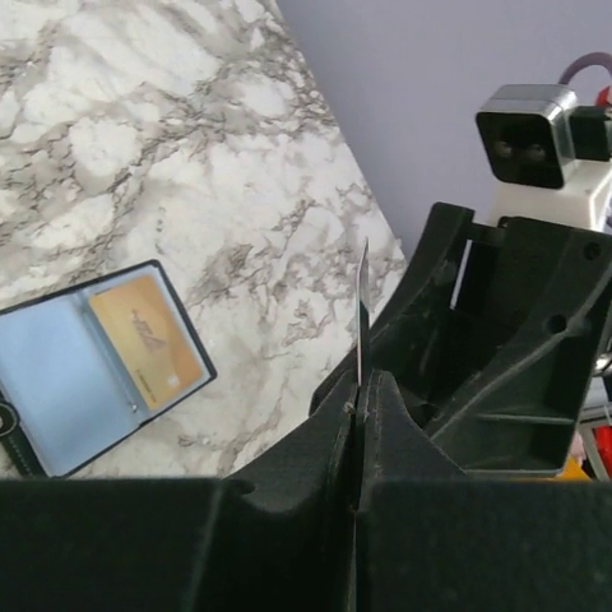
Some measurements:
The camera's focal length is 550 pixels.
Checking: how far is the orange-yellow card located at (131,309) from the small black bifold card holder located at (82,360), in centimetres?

5.3

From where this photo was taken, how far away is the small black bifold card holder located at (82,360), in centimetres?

34.1

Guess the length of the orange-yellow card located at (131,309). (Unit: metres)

0.086

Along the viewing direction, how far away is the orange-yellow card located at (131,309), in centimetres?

38.1

